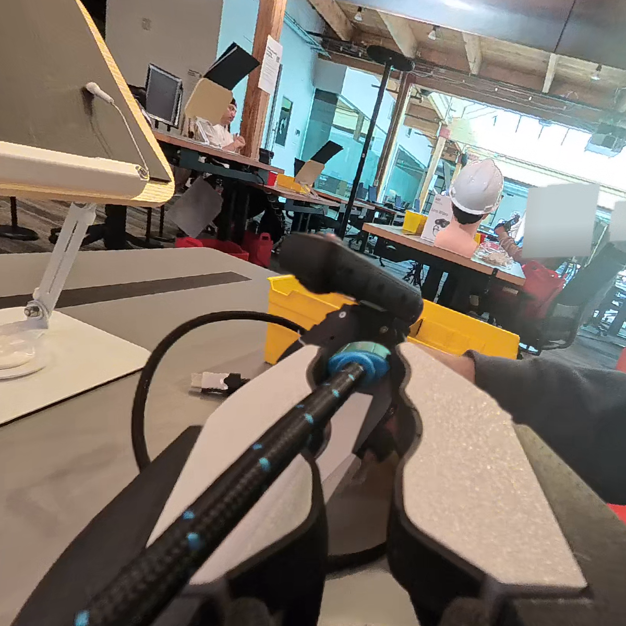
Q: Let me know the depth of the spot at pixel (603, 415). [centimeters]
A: Approximately 25.7 centimeters.
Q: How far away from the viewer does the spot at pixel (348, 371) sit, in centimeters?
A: Approximately 11.2 centimeters.
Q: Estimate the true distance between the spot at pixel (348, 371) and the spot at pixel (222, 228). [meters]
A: Approximately 3.605 meters.
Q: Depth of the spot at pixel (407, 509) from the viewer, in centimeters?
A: Approximately 6.7 centimeters.
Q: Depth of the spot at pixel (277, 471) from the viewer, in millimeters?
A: Approximately 75 millimeters.
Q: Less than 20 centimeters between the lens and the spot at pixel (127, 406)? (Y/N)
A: N.
